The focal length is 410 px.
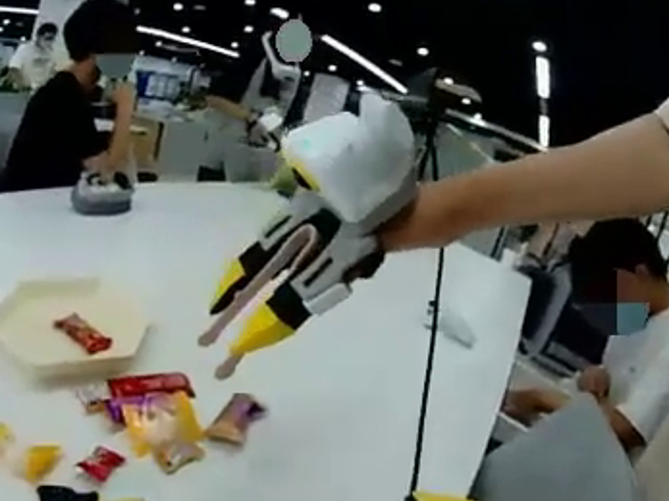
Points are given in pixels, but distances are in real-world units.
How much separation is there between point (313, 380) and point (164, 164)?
15.188 feet

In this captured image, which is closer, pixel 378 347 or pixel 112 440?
pixel 112 440

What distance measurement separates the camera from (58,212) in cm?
78.7

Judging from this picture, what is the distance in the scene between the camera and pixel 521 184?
284 millimetres

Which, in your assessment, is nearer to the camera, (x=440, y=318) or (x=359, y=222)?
(x=359, y=222)

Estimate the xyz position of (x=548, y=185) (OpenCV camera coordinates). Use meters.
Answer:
(0.161, -0.053, 0.274)

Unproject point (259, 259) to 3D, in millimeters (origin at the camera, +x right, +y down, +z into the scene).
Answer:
(-58, 6, 315)

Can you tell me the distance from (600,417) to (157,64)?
19.162ft

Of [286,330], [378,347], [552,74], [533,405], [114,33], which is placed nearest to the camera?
[286,330]

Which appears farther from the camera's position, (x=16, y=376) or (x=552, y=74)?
(x=552, y=74)

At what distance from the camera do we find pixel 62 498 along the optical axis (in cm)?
21.8

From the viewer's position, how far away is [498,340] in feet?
2.830

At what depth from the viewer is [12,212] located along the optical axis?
715mm

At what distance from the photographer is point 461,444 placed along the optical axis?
0.472 metres

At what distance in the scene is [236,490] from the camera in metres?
0.306

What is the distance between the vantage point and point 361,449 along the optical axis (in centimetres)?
41.1

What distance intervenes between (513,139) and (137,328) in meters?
5.762

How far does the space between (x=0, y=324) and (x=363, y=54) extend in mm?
5798

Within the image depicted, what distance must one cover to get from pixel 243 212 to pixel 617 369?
109.7cm

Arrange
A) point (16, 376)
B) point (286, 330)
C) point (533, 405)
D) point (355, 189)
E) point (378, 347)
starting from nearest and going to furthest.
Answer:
point (355, 189) → point (286, 330) → point (16, 376) → point (378, 347) → point (533, 405)

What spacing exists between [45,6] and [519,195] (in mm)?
6186

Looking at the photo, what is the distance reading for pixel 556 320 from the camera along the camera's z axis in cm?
280.3

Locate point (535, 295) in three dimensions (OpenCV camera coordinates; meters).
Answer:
(1.702, 0.319, 3.145)
